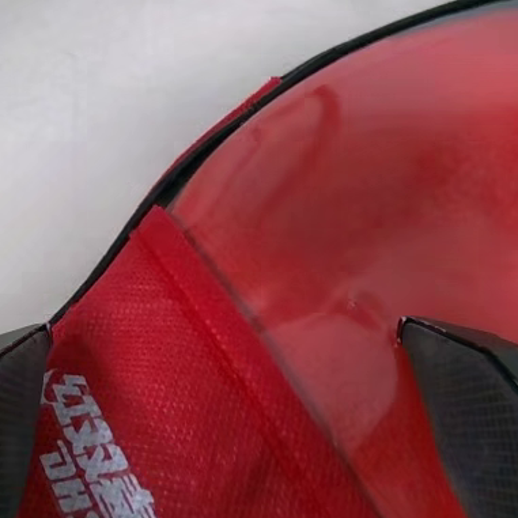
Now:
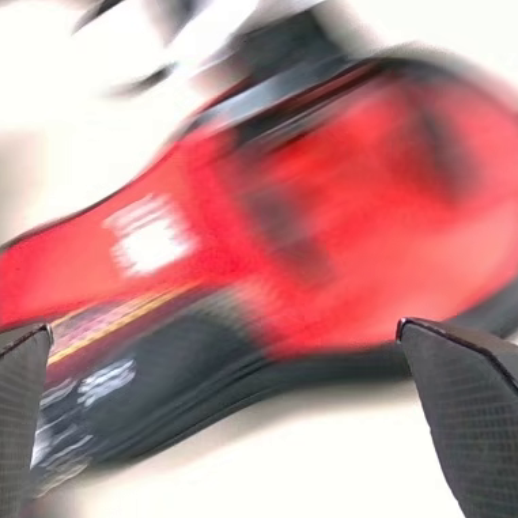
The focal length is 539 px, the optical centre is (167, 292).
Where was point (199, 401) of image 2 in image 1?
out of view
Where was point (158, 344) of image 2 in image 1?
out of view
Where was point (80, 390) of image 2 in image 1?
out of view
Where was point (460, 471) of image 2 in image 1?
on the gripper
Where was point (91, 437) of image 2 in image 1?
out of view
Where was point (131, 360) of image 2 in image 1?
out of view
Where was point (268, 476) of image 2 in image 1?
out of view
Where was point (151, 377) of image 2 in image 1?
out of view
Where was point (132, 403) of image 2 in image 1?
out of view
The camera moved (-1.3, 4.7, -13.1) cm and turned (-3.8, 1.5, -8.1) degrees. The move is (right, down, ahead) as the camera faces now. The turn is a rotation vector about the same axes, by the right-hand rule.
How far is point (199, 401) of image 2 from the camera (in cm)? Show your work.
Match in image 1: out of view, so can't triangulate
Depth ≈ 21.3 cm
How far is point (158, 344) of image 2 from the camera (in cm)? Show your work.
Match in image 1: out of view, so can't triangulate
Depth ≈ 22.3 cm
